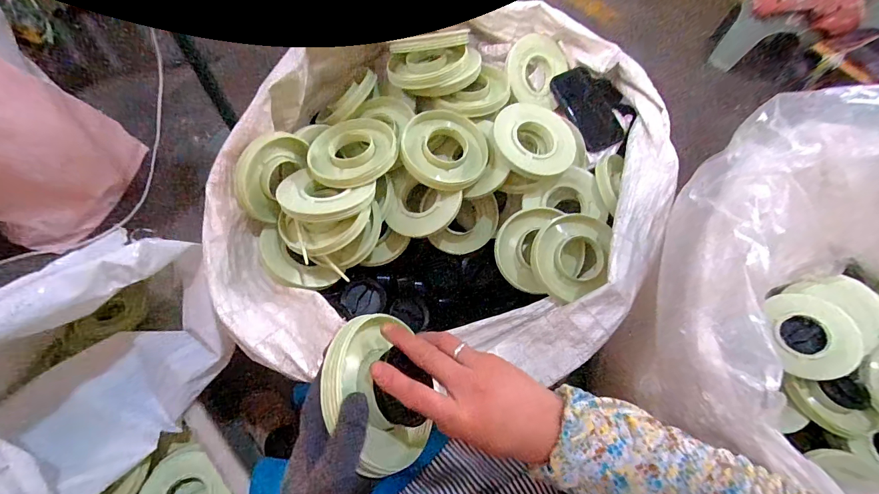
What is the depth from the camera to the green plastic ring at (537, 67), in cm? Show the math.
Edges: (537, 33), (537, 104)
Actual size across the line of sight ≈ 12.8 cm
Apparent size = 104 - 33 = 71 px
Focal length ≈ 370 px
Distance from the camera = focal length × actual size / apparent size = 370 × 12.8 / 71 = 66.7 cm
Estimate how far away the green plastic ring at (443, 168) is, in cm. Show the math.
Edges: (399, 150), (488, 150)
Actual size across the line of sight ≈ 13.2 cm
Apparent size = 488 - 399 = 89 px
Distance from the camera = focal length × actual size / apparent size = 370 × 13.2 / 89 = 54.9 cm
